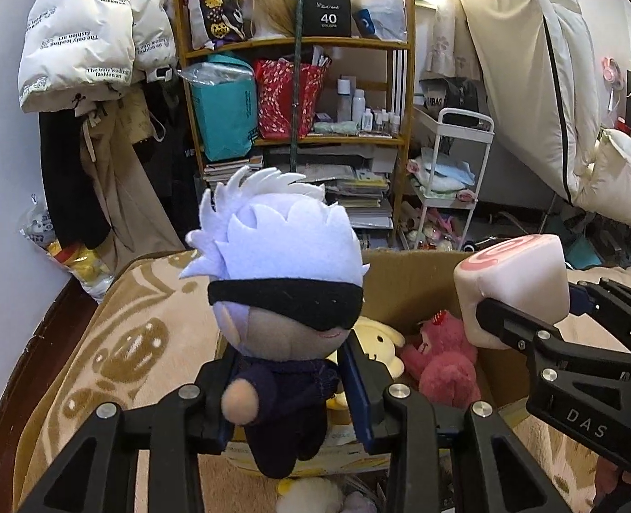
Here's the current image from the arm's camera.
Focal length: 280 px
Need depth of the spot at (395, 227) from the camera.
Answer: about 104.4 centimeters
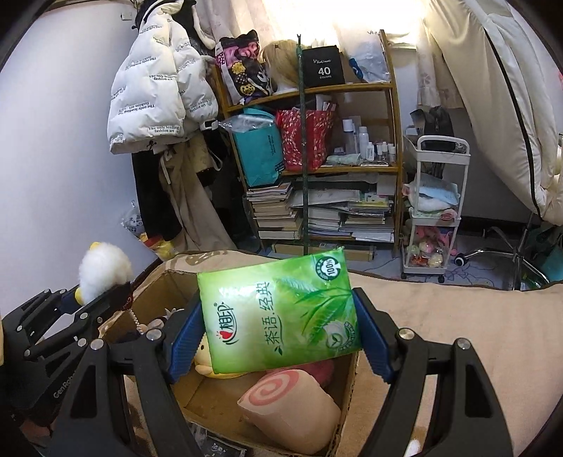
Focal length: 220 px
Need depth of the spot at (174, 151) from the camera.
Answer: about 82.8 centimeters
